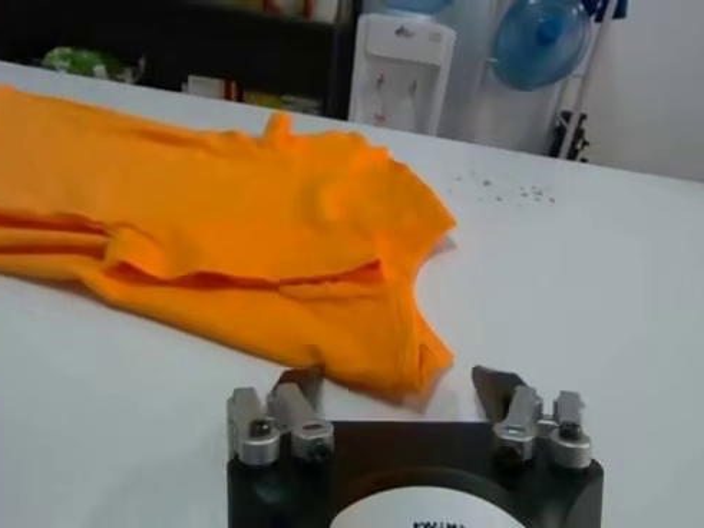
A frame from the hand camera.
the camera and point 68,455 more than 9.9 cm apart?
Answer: yes
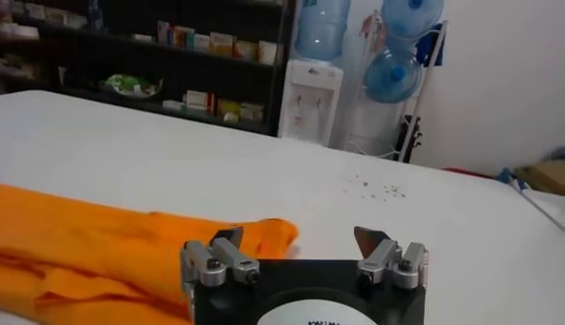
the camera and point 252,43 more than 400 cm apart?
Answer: no
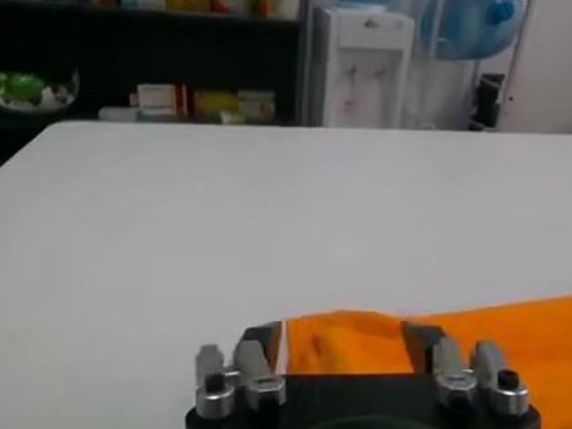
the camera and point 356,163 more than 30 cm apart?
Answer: yes
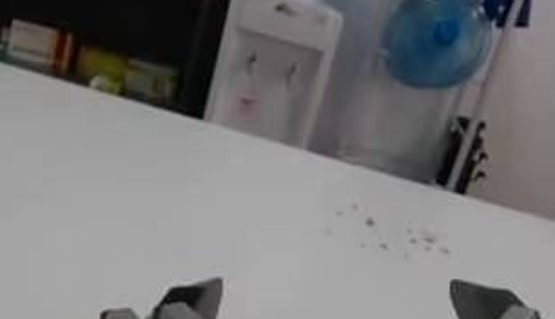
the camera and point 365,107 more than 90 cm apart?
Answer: yes
